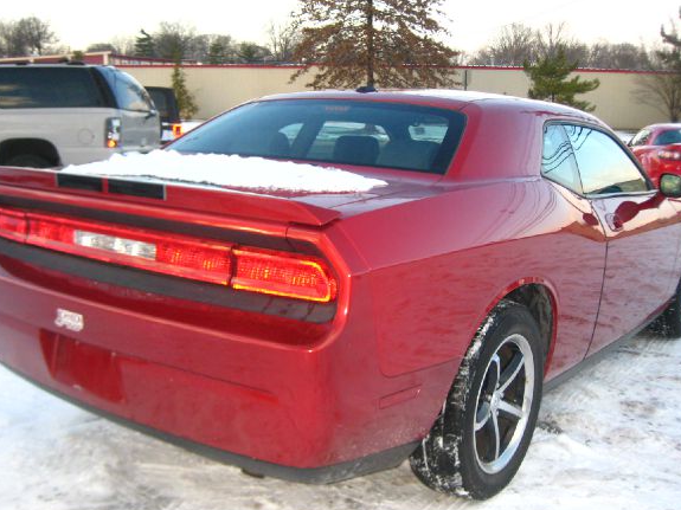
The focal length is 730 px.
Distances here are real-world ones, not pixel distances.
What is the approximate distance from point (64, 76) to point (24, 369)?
25.1ft

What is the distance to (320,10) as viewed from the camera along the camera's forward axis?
2611 cm

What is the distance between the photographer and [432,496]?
8.58ft

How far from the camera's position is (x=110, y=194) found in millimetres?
2261

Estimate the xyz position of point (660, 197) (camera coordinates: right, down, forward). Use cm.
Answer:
(178, -32, 409)

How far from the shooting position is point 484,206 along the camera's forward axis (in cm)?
250

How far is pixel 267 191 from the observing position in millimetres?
2210

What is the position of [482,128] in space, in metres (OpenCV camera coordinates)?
(0.56, -0.50, 2.88)

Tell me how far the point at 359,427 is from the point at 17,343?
4.20 feet

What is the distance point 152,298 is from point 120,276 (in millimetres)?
156

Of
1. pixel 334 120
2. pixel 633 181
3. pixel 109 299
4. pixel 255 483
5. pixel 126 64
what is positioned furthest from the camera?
pixel 126 64

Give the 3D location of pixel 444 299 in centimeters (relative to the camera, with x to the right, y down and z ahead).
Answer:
(31, 14, 221)

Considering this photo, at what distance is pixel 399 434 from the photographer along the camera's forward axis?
2.15 metres

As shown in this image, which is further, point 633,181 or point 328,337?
point 633,181

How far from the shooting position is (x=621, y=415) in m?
3.40

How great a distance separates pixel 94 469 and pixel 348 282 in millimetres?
1433

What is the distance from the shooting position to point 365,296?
1915 millimetres

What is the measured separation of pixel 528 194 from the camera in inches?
110

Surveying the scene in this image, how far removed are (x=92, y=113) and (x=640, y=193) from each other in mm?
7266

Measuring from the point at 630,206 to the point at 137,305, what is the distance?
2510 millimetres

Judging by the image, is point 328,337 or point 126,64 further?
point 126,64

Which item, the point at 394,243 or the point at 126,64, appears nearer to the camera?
the point at 394,243

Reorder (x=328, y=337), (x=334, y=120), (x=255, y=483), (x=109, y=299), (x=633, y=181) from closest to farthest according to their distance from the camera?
(x=328, y=337), (x=109, y=299), (x=255, y=483), (x=334, y=120), (x=633, y=181)
